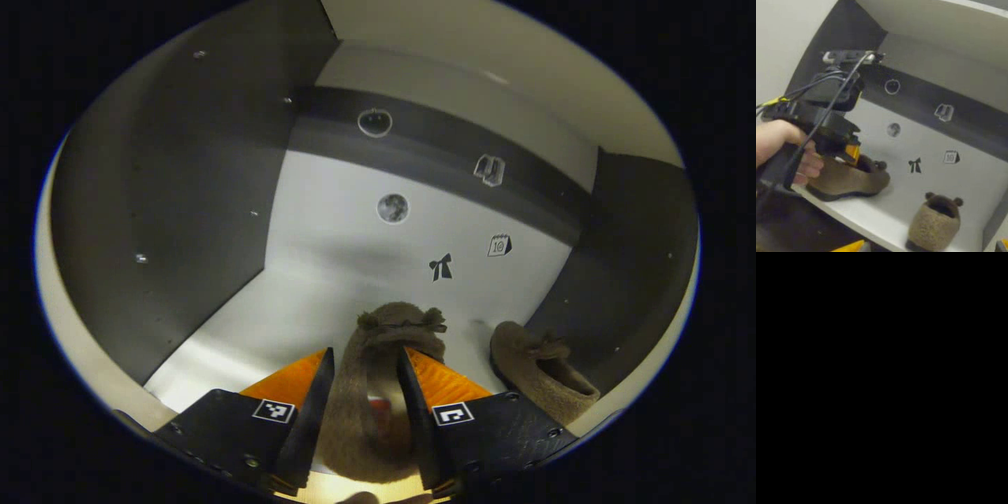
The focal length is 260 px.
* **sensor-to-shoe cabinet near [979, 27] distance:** 41.0 cm
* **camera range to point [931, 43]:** 63.4 cm
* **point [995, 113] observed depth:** 57.4 cm
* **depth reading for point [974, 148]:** 58.5 cm
